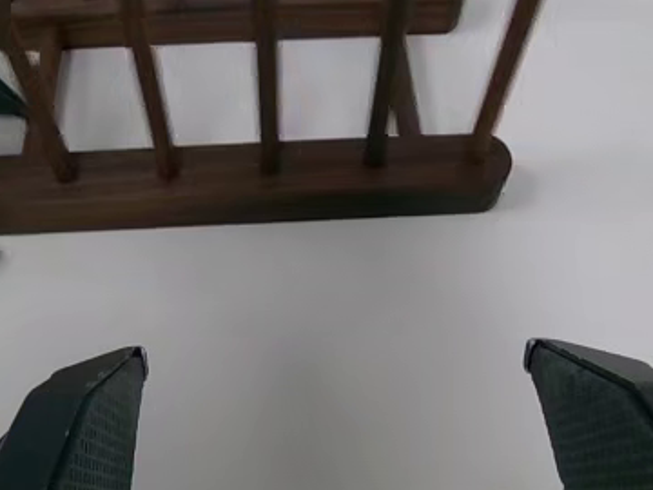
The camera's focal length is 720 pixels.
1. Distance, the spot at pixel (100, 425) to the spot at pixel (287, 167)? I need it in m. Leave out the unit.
0.182
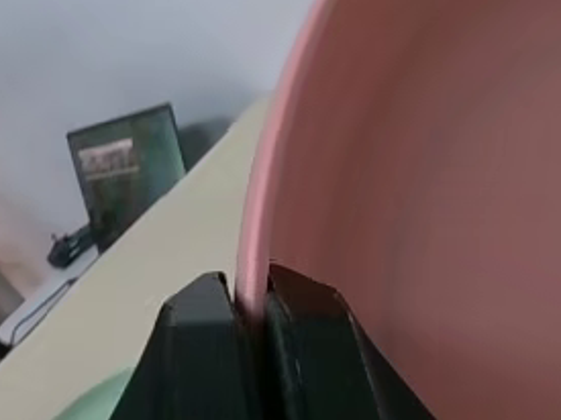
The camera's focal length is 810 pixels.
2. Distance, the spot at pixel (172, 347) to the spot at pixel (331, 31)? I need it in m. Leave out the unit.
0.045
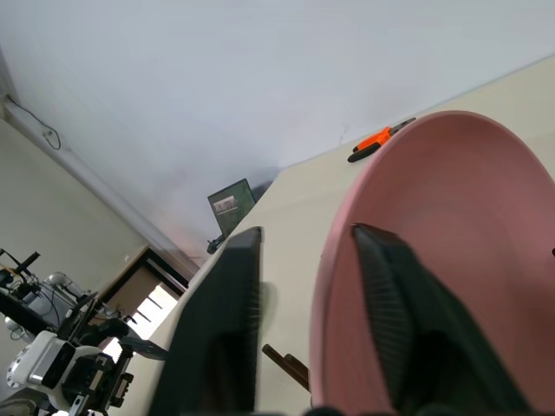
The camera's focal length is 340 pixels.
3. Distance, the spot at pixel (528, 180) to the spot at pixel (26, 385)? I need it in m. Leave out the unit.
0.449
